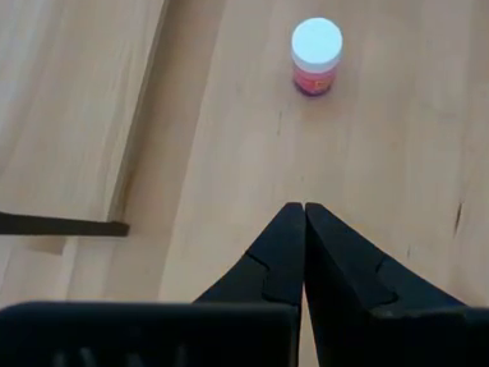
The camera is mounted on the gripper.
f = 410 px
Find the depth of the white cap near [317, 44].
=> 316 millimetres.
Let's figure out how wide the white cap near [317, 44] is.
=> 38 millimetres.
